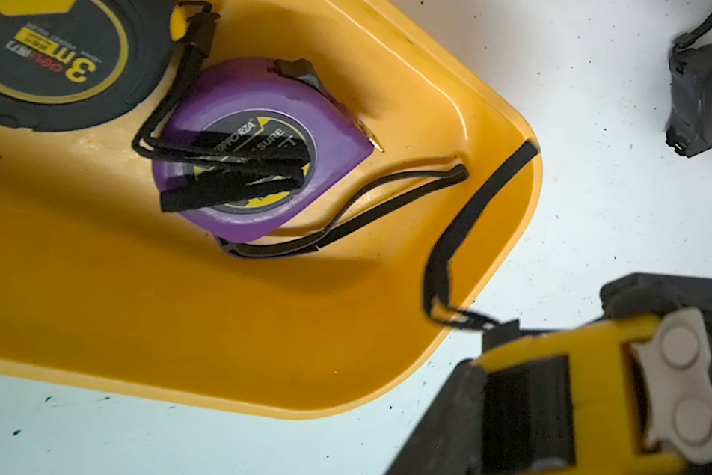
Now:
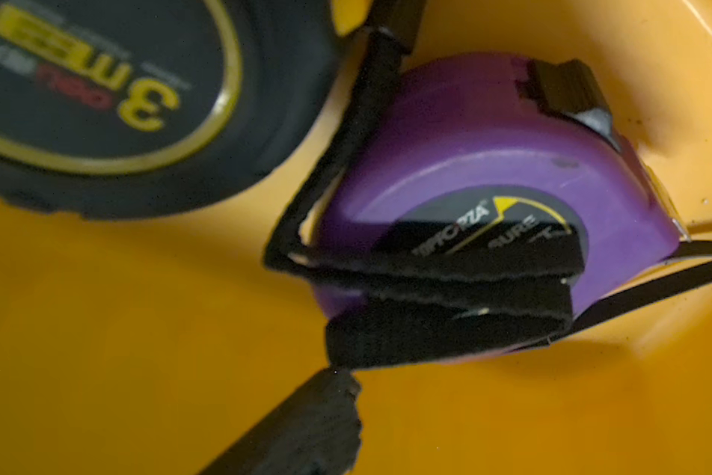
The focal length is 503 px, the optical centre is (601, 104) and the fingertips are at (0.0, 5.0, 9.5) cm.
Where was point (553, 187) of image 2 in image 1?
[288, 112]
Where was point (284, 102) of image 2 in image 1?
[144, 68]
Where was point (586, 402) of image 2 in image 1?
[351, 299]
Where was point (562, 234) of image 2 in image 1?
[298, 141]
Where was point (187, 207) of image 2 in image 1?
[92, 123]
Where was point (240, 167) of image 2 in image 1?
[120, 100]
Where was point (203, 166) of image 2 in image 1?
[102, 99]
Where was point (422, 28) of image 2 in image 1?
[214, 44]
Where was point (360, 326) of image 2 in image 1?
[183, 189]
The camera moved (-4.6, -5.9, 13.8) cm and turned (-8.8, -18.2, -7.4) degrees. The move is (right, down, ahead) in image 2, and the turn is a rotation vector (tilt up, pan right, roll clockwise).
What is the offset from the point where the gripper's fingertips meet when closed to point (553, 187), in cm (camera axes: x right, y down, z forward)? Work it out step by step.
In image 1: (288, 112)
Lens distortion: small
Corrected for the turn = (288, 112) rotated by (8.8, 18.2, 7.4) degrees = (482, 11)
Disparity in y = 11 - 187 = -176 px
Pixels from centre = 11 - 104 = -93 px
Depth = (focal length * move down - pixels from centre * move ahead) / disparity = (503 * (-5.9) - (-93) * 13.8) / (-176) = (-2967.7 - (-1283.4)) / (-176) = -1684.3 / (-176) = 9.6 cm
Right of the camera = (x - centre x) * depth / focal length = (553 - 601) * 9.6 / 503 = -0.9 cm
Down from the camera = (y - centre y) * depth / focal length = (187 - 104) * 9.6 / 503 = 1.6 cm
Offset = (right, down, depth) - fingertips = (-0.9, 1.6, 9.6) - (0.0, 5.0, 9.5) = (-0.9, -3.4, 0.1) cm
Between the fingers? no
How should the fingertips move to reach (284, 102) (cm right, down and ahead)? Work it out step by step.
In image 1: (144, 68)
Lens distortion: small
Corrected for the turn = (144, 68) rotated by (8.8, 18.2, 7.4) degrees = (379, -37)
Disparity in y = -37 - 102 = -139 px
Pixels from centre = -37 - 104 = -141 px
Depth = (focal length * move down - pixels from centre * move ahead) / disparity = (503 * (-5.9) - (-141) * 13.8) / (-139) = (-2967.7 - (-1945.8)) / (-139) = -1021.9 / (-139) = 7.4 cm
Right of the camera = (x - centre x) * depth / focal length = (284 - 601) * 7.4 / 503 = -4.7 cm
Down from the camera = (y - centre y) * depth / focal length = (102 - 104) * 7.4 / 503 = 0.0 cm
Offset = (right, down, depth) - fingertips = (-4.7, 0.0, 7.4) - (0.0, 5.0, 9.5) = (-4.7, -5.0, -2.1) cm
Between the fingers? no
